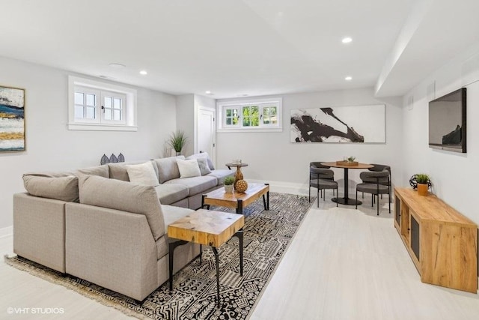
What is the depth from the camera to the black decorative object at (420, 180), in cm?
322.0
